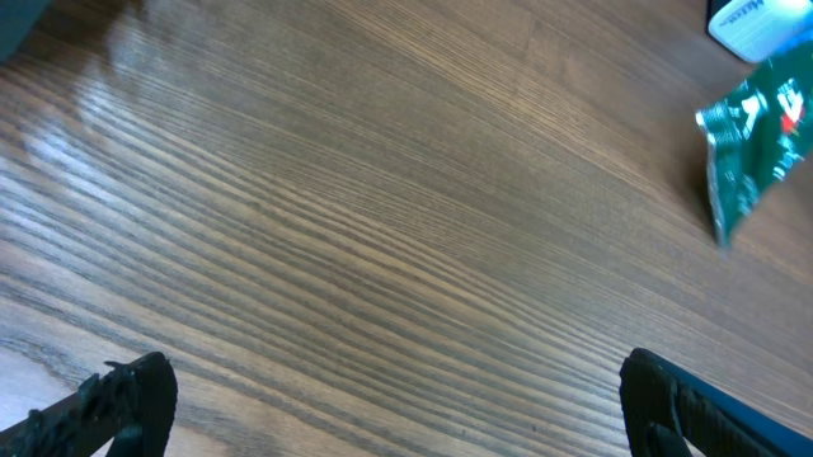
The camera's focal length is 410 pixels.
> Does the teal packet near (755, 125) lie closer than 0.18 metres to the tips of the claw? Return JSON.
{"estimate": false}
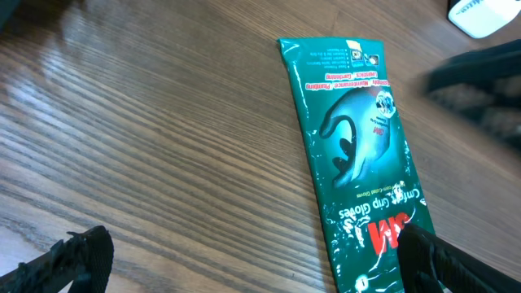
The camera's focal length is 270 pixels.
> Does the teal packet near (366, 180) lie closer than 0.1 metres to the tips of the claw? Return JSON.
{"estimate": false}
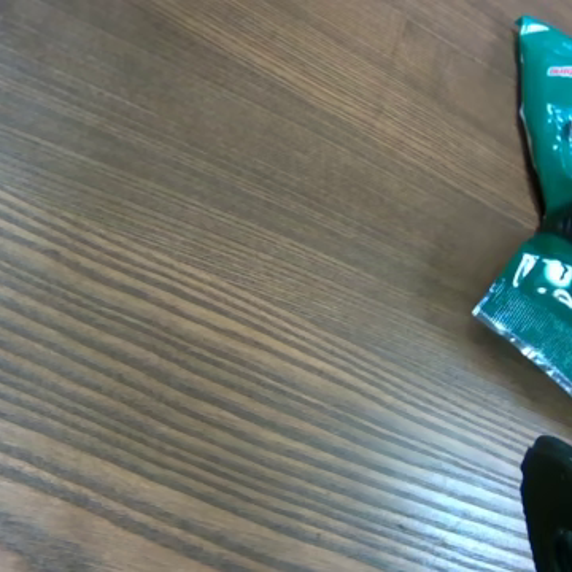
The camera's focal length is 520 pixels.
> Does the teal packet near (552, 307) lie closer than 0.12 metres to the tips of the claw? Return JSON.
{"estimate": false}
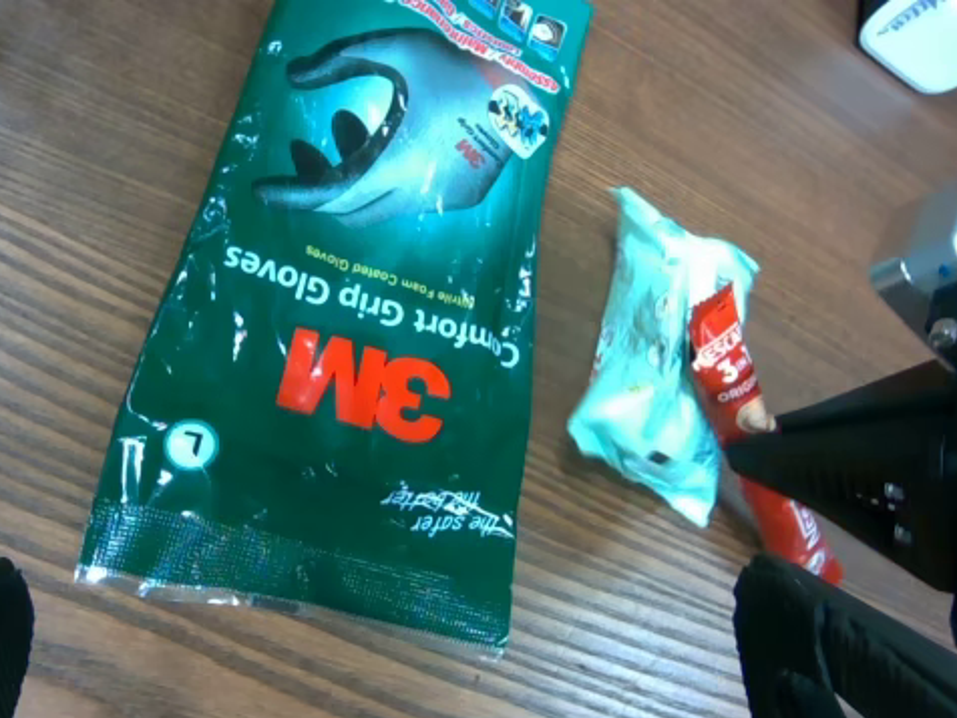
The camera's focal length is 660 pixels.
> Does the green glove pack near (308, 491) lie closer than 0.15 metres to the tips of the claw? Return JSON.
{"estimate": true}
